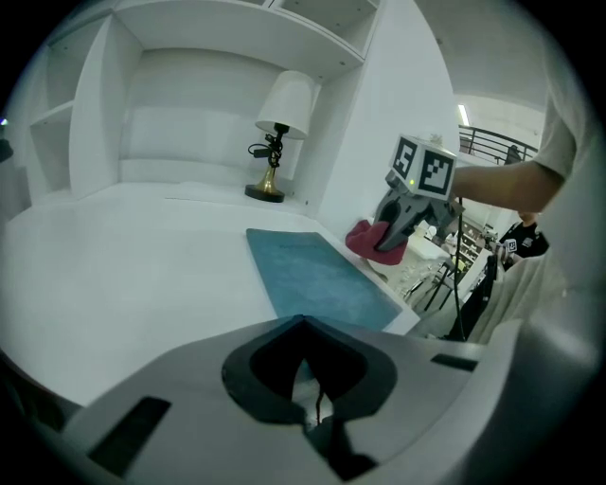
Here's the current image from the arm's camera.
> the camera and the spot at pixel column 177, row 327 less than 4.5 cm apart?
No.
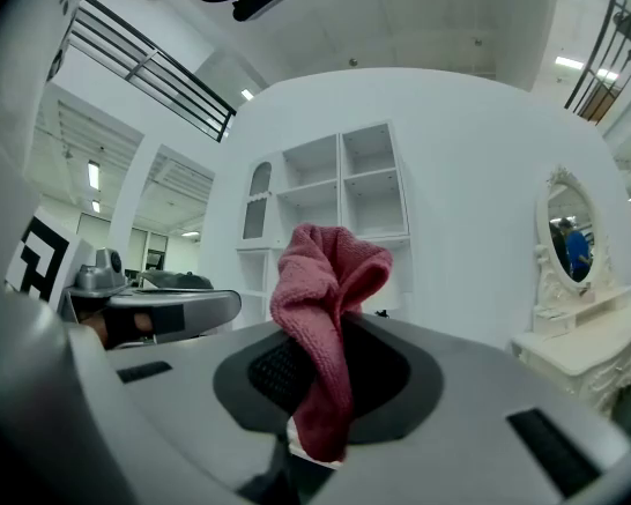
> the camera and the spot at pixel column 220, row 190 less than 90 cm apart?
No.
